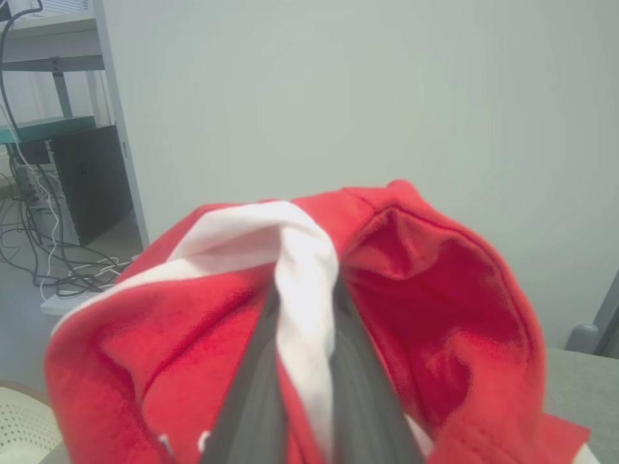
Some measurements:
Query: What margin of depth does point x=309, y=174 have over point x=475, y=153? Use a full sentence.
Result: From the viewpoint, point x=309, y=174 is farther than point x=475, y=153 by approximately 96 millimetres.
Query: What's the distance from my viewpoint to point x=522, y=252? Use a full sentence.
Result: The distance between the camera and point x=522, y=252 comes out to 532 millimetres.
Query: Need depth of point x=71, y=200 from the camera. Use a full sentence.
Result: Point x=71, y=200 sits 1183 millimetres from the camera.
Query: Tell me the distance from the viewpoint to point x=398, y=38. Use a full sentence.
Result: In this image, the depth of point x=398, y=38 is roughly 480 millimetres.
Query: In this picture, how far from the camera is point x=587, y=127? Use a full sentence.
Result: From the lens, point x=587, y=127 is about 446 millimetres away.
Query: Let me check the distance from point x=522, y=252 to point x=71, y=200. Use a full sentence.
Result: The Euclidean distance from point x=522, y=252 to point x=71, y=200 measures 1427 millimetres.
